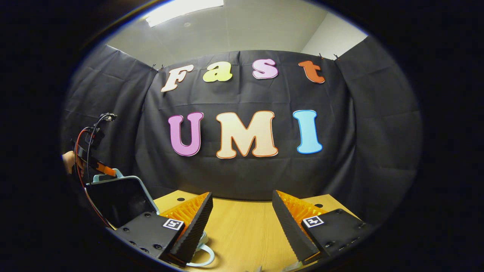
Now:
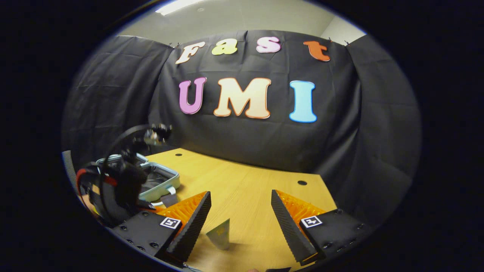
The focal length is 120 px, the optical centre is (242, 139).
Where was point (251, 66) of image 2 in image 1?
[250, 96]
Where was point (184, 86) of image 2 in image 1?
[175, 122]
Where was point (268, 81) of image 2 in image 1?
[271, 113]
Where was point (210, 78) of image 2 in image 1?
[206, 113]
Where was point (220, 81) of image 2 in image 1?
[218, 117]
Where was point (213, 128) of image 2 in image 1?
[216, 171]
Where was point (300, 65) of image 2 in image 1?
[300, 92]
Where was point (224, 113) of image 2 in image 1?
[229, 155]
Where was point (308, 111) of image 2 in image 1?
[314, 141]
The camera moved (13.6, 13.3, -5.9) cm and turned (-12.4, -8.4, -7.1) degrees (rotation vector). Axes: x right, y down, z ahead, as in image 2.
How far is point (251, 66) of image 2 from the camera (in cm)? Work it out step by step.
In image 1: (250, 96)
Lens distortion: too large to triangulate
Depth by eye ≈ 68.5 cm
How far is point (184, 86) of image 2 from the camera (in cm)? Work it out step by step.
In image 1: (175, 122)
Lens distortion: too large to triangulate
Depth by eye ≈ 80.7 cm
